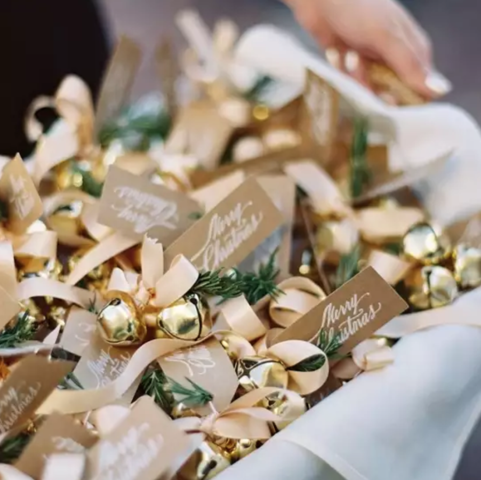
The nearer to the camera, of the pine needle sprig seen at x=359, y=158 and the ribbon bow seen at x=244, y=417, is the ribbon bow.
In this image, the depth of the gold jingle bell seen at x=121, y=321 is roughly 0.476 m.
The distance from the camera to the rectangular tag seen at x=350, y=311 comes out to 0.484 m.
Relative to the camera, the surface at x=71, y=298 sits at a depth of 0.501 m.
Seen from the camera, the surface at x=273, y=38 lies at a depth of 0.656 m.
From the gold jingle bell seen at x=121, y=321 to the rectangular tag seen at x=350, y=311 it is 0.096 m.
